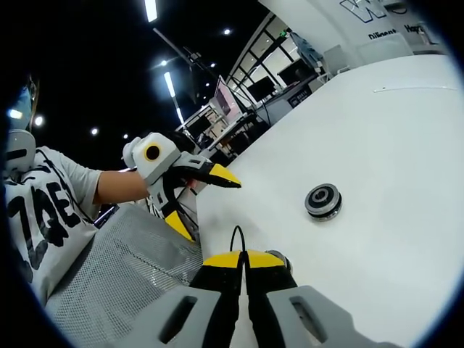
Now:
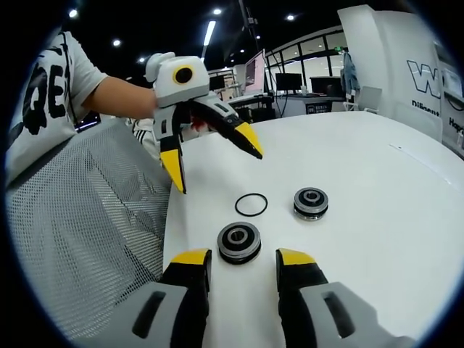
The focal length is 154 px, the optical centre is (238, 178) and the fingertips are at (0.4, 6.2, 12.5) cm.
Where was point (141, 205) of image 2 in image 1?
[188, 266]
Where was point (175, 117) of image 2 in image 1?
[165, 187]
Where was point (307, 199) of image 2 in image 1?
[317, 200]
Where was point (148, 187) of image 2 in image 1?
[186, 248]
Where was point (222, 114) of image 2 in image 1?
[197, 166]
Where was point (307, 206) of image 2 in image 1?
[320, 207]
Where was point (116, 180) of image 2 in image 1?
[152, 254]
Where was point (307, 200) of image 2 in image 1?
[317, 202]
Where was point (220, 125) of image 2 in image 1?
[200, 177]
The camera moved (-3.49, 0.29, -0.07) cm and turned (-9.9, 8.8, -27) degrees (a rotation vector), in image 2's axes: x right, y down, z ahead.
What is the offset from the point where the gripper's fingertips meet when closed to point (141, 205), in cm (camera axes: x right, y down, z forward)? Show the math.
Match in image 1: (188, 266)
Lens distortion: too large to triangulate
Depth by eye ≈ 19.5 cm
Right of the camera ≈ -14.4 cm
Down from the camera ≈ 4.0 cm
Offset = (right, down, depth) - fingertips = (-14.4, 4.0, 19.5) - (0.4, 6.2, 12.5) = (-14.8, -2.2, 7.0) cm
Between the fingers? no
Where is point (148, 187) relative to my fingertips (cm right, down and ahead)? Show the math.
Match in image 1: (186, 248)
Lens distortion: too large to triangulate
Depth by eye ≈ 23.6 cm
Right of the camera ≈ -15.5 cm
Down from the camera ≈ 1.6 cm
Offset = (right, down, depth) - fingertips = (-15.5, 1.6, 23.6) - (0.4, 6.2, 12.5) = (-15.9, -4.6, 11.1) cm
Between the fingers? no
